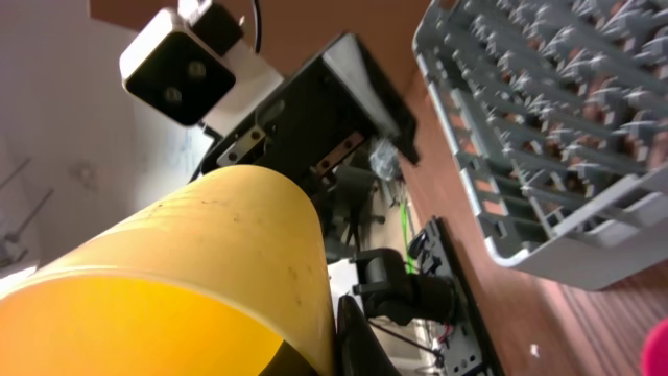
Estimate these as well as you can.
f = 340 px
depth to the spot at pixel column 412, row 109 (inches) ... 31.2
proximity winner the spot at pixel column 293, row 292 vs the spot at pixel column 452, row 261 ... spot at pixel column 293, row 292
deeper object, the spot at pixel column 502, row 179 vs the spot at pixel column 347, row 60 ... spot at pixel column 502, row 179
the spot at pixel column 545, row 69 camera depth (inches) ... 15.2
range the spot at pixel column 347, row 60 to the spot at pixel column 293, row 292 (inches) ... 4.7
the spot at pixel column 89, row 181 depth (from camera) (inches) ... 117.4
